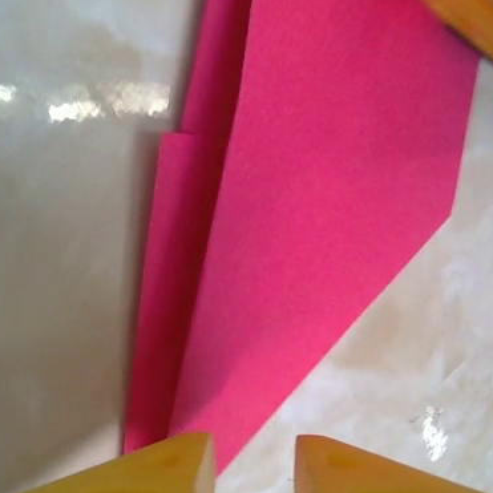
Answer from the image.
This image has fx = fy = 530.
Question: Before grasping the paper at x=327, y=170, does the gripper need to go left? (yes/no)
Answer: no

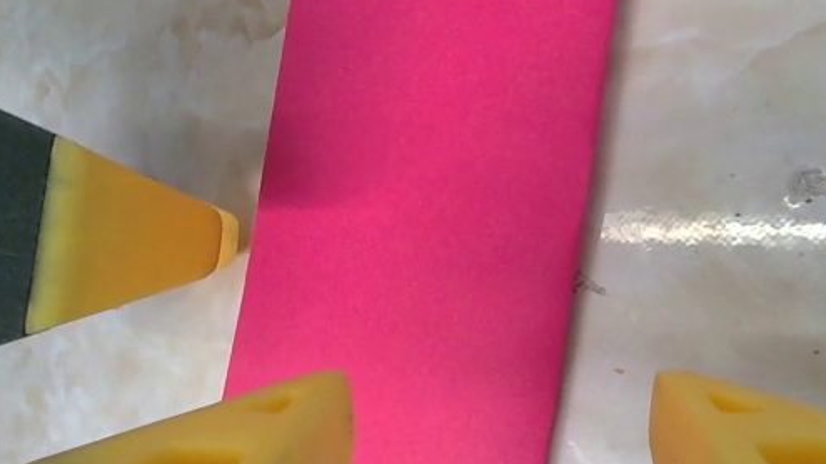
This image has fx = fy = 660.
Question: Before grasping the sheet at x=451, y=116, does the gripper need to go left? (yes/no)
Answer: yes

